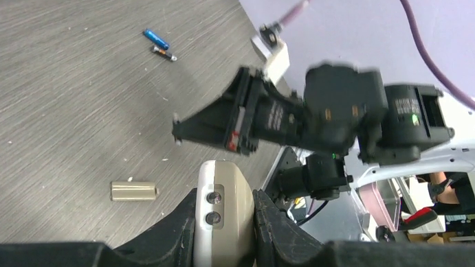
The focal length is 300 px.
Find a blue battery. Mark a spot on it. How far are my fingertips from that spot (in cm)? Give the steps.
Where the fingertips would meet: at (225, 194), depth ~ 14.9 cm
Blue battery: at (153, 37), depth ~ 45.3 cm
Ahead = object depth - fingertip depth = 45.3 - 14.9 = 30.4 cm
Right of the fingertips ~ -11.6 cm
Down from the fingertips ~ -20.3 cm
Distance = sqrt(ahead**2 + right**2 + down**2) = sqrt(30.4**2 + (-11.6)**2 + (-20.3)**2) = 38.4 cm
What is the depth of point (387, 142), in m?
0.303
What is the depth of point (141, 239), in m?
0.084
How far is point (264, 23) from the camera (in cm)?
71.7
